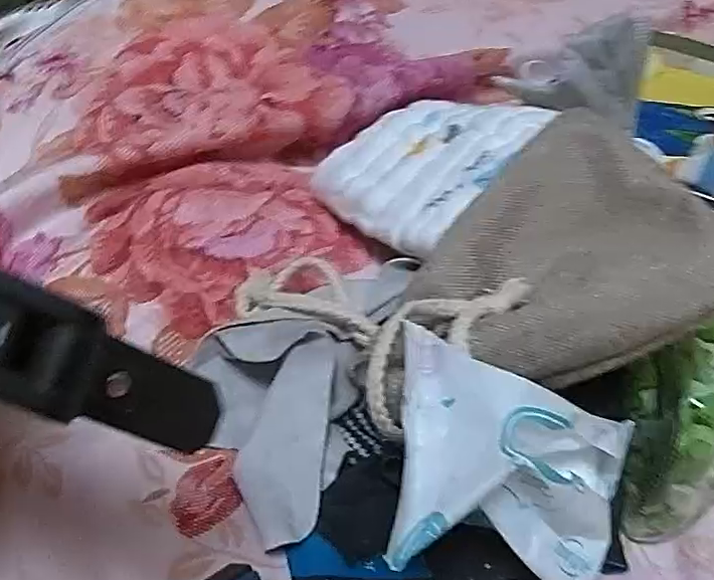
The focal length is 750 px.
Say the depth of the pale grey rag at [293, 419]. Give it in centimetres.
24.7 centimetres
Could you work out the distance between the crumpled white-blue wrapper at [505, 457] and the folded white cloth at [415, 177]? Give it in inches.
6.2 inches
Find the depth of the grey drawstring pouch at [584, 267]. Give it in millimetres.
249 millimetres
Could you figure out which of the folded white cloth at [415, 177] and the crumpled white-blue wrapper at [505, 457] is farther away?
the folded white cloth
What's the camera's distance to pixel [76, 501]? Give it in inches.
9.4 inches
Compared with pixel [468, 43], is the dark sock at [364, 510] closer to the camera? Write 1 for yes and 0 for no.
1
